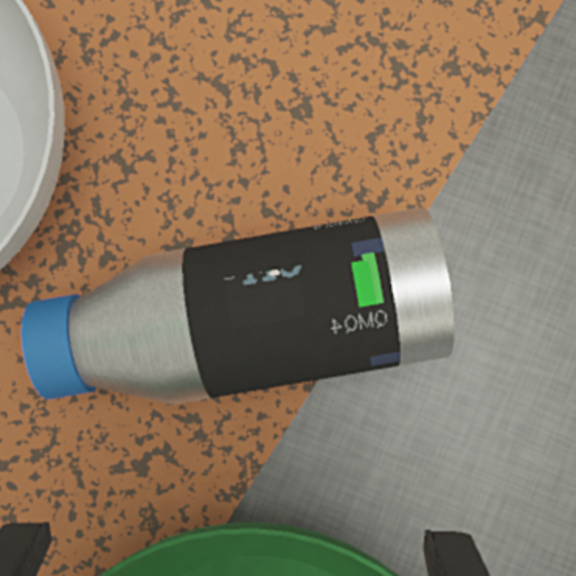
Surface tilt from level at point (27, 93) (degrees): 42
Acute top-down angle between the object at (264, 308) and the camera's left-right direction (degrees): 10
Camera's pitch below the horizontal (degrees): 85
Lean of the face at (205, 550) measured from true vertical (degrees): 38
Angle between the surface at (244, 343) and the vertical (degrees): 67
